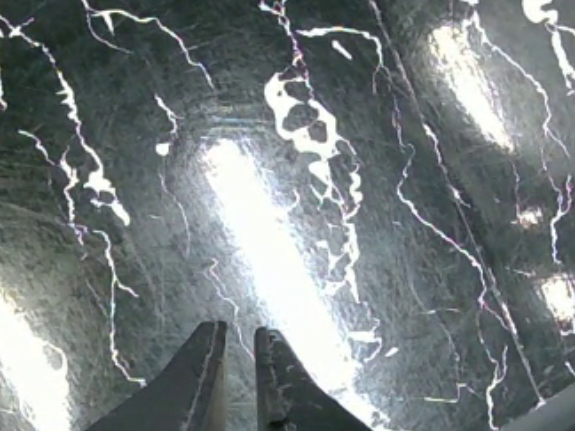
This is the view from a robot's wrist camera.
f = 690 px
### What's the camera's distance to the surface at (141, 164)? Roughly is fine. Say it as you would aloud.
Twelve inches

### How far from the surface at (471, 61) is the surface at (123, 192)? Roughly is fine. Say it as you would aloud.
Seven inches

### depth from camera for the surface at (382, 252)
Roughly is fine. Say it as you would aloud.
Thirteen inches

